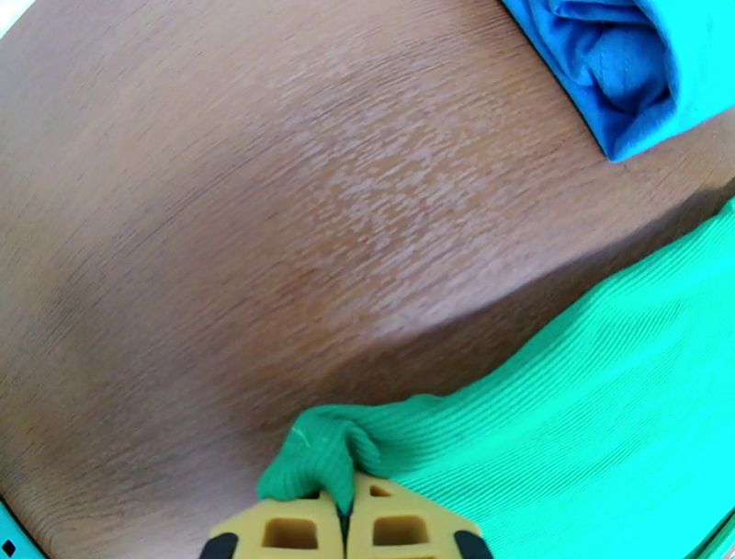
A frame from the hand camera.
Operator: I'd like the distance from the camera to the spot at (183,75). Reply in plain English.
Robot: The camera is 7.9 centimetres from the spot at (183,75).
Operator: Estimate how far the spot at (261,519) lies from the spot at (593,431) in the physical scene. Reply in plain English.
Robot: Looks like 9.4 centimetres.
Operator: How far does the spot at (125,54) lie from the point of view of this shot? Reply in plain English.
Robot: About 7.6 centimetres.
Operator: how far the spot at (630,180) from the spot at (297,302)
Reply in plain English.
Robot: Looks like 10.3 centimetres.
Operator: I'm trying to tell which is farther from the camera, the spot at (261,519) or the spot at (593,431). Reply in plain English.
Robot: The spot at (593,431), it's more distant.
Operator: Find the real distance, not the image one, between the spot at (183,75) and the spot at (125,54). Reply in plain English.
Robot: Estimated: 2.3 centimetres.
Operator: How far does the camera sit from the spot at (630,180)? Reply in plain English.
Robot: About 8.9 centimetres.
